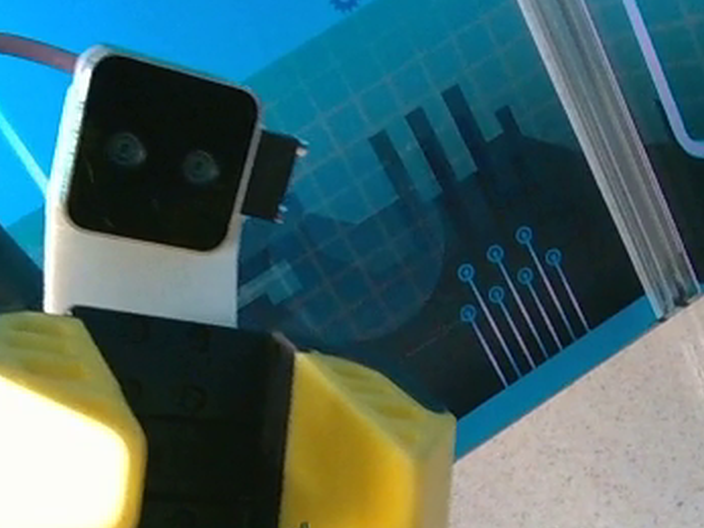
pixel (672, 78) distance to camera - 76 centimeters
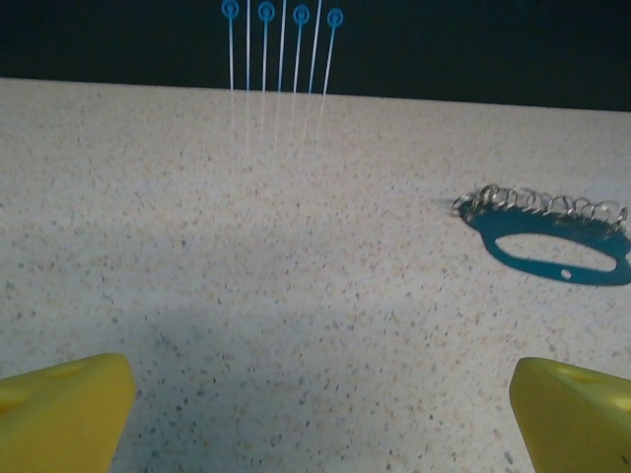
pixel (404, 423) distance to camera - 20 centimeters
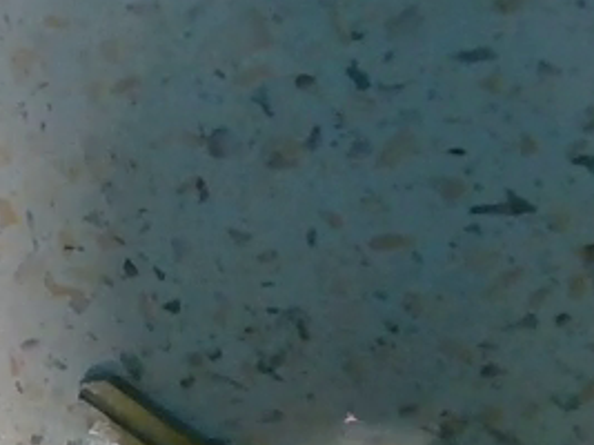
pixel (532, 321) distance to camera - 8 centimeters
